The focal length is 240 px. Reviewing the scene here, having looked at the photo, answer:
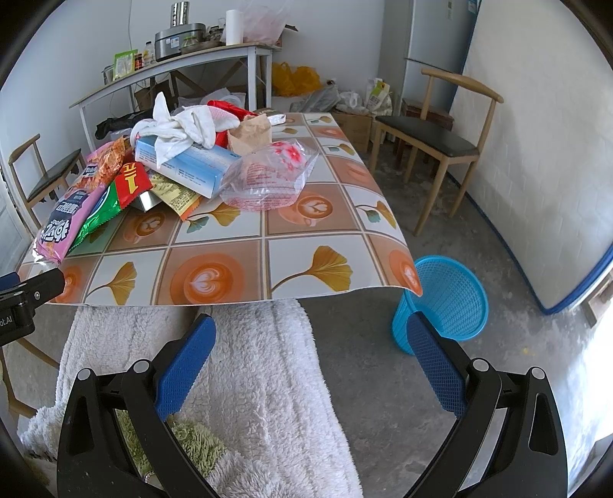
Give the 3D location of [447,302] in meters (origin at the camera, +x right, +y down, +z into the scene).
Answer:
(0.427, 0.153, 0.636)

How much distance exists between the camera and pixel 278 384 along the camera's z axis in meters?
0.201

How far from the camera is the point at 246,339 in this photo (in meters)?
0.230

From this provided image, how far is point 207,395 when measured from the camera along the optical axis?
17.6cm

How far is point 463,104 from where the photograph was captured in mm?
1128

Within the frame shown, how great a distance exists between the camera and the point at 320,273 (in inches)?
8.37

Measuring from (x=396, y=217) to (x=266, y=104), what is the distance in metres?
1.142

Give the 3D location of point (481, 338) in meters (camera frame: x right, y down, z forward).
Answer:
(0.604, 0.302, 0.634)

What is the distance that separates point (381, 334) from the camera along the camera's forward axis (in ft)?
2.186

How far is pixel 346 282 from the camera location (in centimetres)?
20.9

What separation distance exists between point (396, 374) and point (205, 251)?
0.608 m

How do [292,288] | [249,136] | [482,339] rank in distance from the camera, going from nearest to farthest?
[292,288] < [249,136] < [482,339]

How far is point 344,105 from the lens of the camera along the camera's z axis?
1333 millimetres

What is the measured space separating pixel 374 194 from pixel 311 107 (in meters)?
1.221

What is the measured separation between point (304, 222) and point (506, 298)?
1.010 metres

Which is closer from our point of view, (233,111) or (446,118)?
(233,111)

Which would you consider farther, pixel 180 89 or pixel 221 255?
pixel 180 89

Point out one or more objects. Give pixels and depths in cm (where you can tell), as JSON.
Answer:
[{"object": "blue basket", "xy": [448, 299], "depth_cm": 63.0}, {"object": "clear plastic bag", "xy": [268, 180]}]
